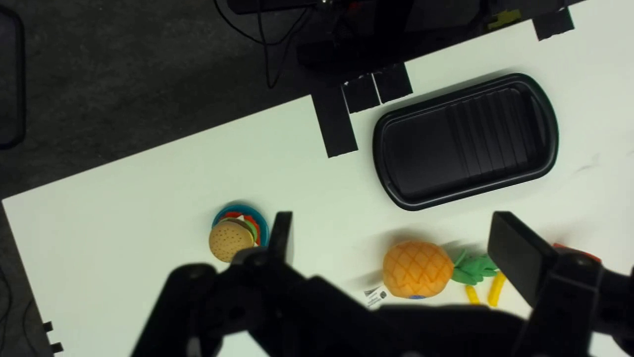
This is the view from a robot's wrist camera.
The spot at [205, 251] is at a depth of 0.63 m.
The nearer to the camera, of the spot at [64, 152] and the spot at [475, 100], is the spot at [475, 100].
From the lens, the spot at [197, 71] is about 1.48 m away.
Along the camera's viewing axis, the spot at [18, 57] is 1.57 m out.
